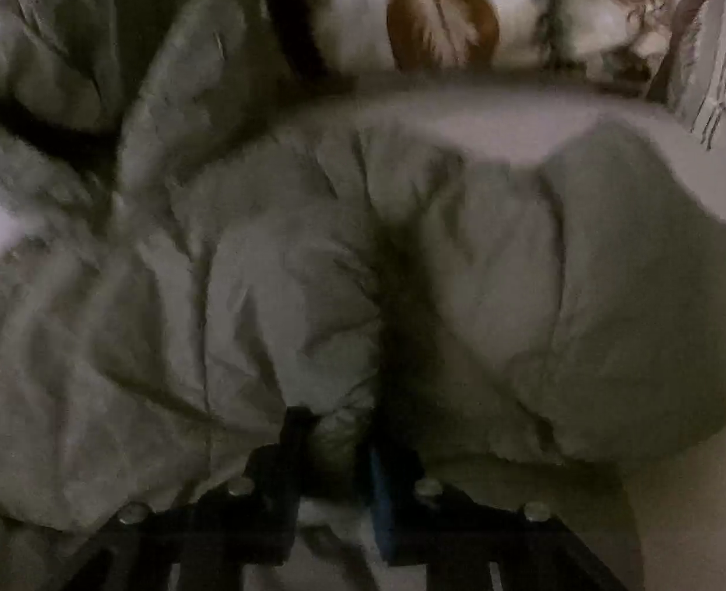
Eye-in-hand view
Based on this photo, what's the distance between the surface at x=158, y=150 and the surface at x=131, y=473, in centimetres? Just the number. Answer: 20.4
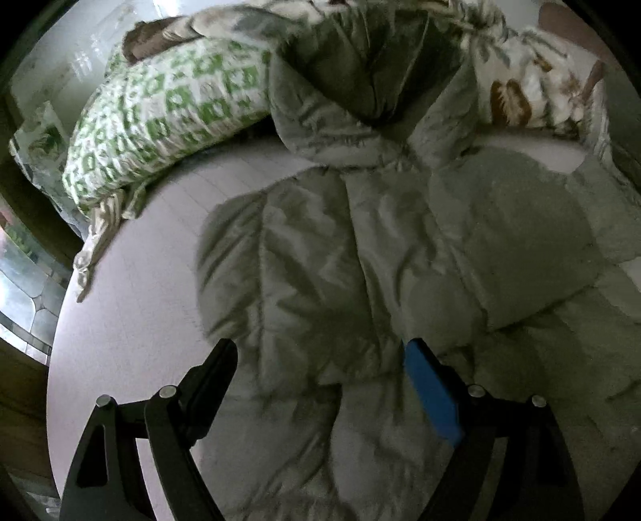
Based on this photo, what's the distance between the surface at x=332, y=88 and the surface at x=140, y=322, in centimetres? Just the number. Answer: 37.4
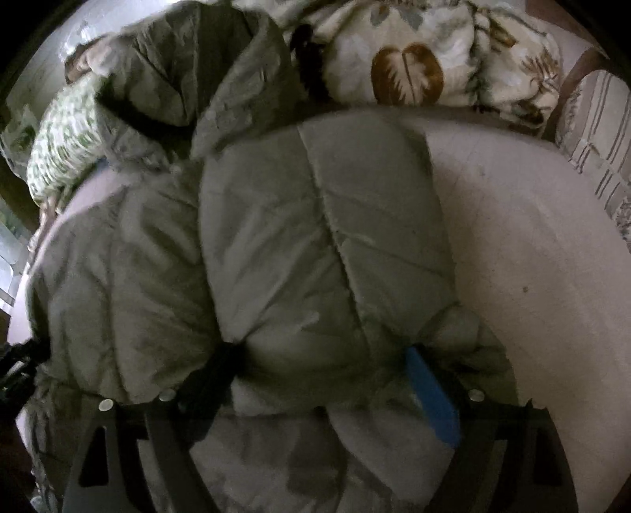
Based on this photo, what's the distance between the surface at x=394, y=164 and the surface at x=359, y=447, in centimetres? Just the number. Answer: 15.1
